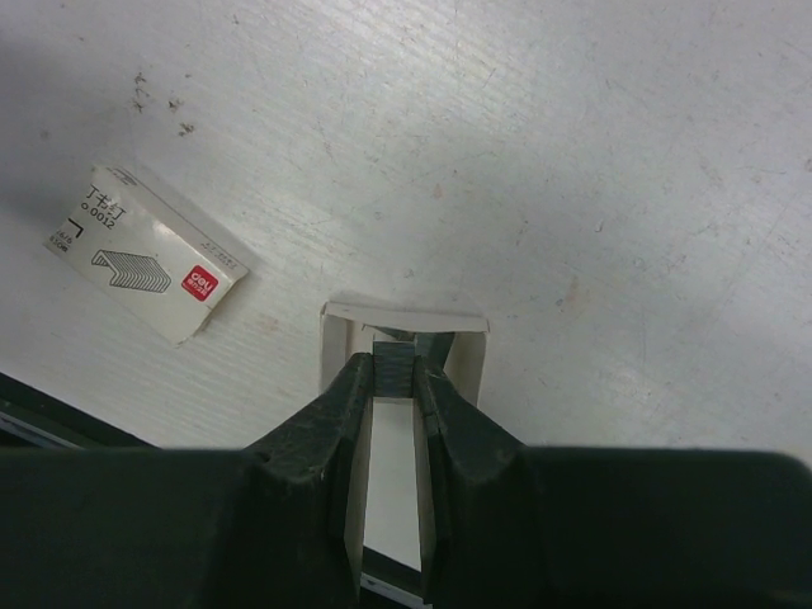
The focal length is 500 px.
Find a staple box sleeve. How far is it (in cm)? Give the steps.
Pixel: (146, 253)
Endpoints: (80, 203), (212, 310)
Size in the image = sqrt((212 - 80)^2 + (310 - 203)^2) = 170 px
Real size: about 4.8 cm
Depth = focal length * real size / size in the image = 500 * 4.8 / 170 = 14.1 cm
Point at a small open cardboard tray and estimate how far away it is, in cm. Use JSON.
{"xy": [467, 355], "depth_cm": 16.6}
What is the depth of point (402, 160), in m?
0.150
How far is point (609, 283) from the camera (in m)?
0.158
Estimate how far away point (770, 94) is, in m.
0.138
